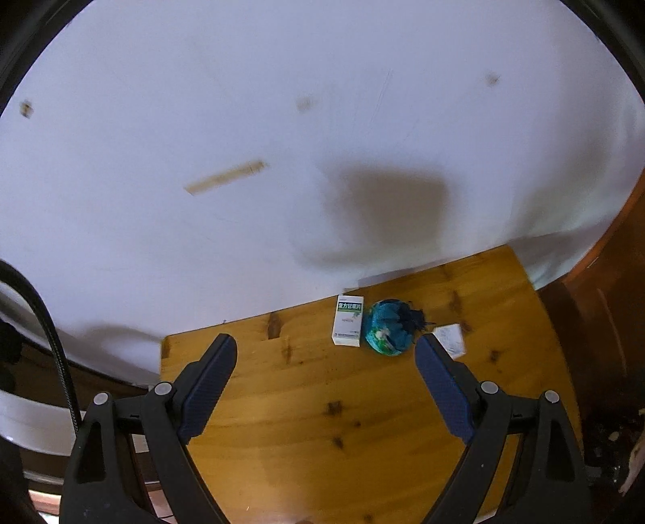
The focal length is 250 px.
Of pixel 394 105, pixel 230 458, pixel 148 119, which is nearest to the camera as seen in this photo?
pixel 148 119

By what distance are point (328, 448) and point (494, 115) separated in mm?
401

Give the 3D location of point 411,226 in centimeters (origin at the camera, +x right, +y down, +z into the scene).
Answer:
(9.7, -4.8, 25.7)

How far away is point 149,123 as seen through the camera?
0.107 m

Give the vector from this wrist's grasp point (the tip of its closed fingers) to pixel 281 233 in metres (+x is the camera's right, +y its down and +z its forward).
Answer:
(-0.039, -0.069, 0.095)

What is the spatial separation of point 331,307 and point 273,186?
8.20 inches

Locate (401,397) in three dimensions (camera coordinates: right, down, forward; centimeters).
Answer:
(9.8, 16.0, 26.9)

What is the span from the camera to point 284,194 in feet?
0.624

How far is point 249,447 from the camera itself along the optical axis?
9.99 inches

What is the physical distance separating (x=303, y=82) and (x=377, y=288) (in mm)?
286

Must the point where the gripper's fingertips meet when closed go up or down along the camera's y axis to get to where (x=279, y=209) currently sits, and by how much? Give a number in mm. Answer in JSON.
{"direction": "up", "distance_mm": 86}

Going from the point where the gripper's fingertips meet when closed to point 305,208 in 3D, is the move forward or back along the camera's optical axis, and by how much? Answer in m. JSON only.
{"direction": "forward", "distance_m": 0.078}

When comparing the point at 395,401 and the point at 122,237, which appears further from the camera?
the point at 395,401

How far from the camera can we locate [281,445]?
9.97 inches

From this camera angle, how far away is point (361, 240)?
261mm

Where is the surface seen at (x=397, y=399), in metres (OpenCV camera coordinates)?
(0.092, 0.162, 0.268)

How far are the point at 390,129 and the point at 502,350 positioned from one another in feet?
1.047

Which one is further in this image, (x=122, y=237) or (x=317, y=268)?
(x=317, y=268)

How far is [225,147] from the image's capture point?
0.462 feet

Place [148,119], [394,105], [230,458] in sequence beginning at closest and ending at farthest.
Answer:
1. [148,119]
2. [394,105]
3. [230,458]

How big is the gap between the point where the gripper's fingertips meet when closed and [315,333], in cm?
20.4

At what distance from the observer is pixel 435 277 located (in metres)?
0.344

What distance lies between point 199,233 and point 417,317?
27.0 cm

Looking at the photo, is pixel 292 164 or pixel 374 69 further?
pixel 292 164

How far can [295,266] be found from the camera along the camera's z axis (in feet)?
0.889

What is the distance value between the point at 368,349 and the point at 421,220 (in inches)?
6.95

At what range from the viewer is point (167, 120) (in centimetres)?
11.1
